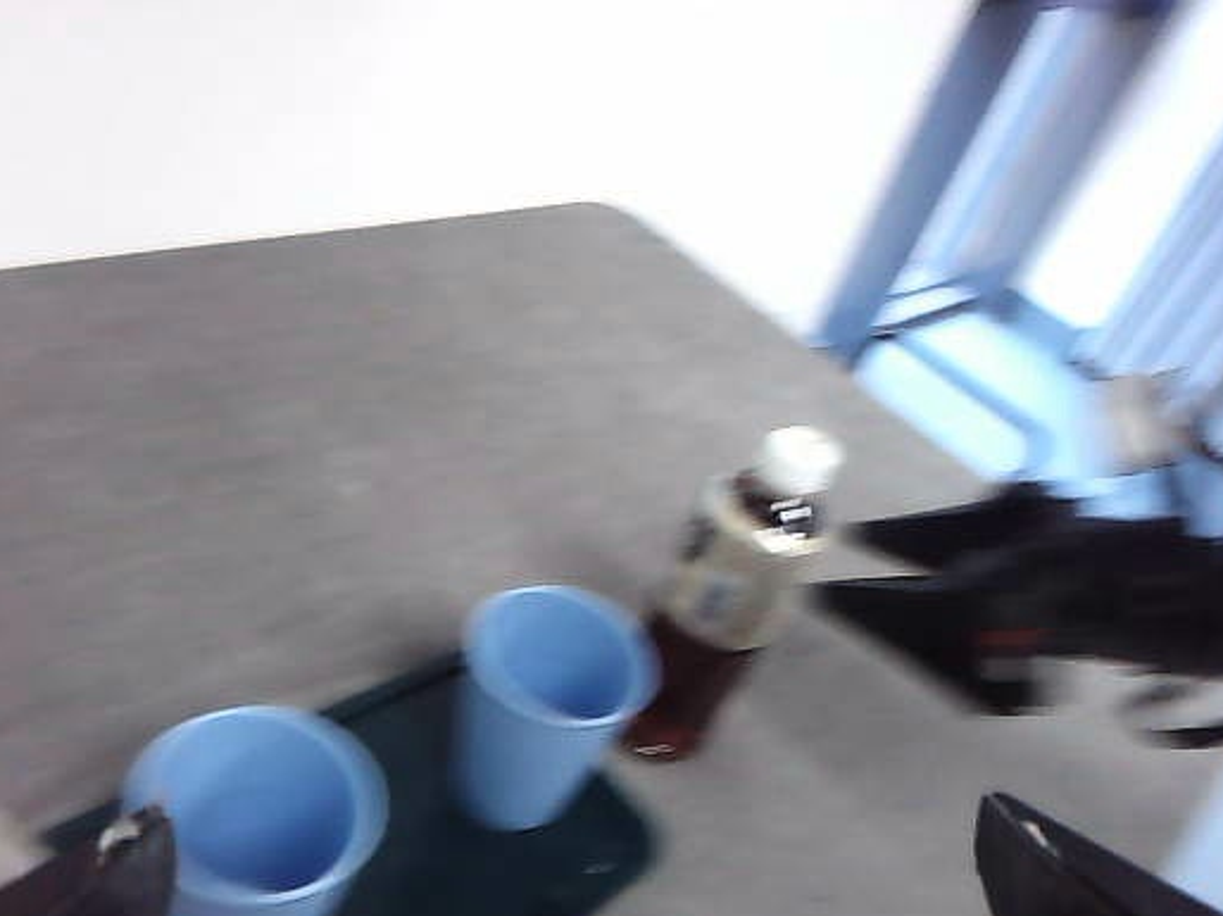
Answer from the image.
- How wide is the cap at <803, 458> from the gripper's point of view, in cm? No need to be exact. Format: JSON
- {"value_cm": 4}
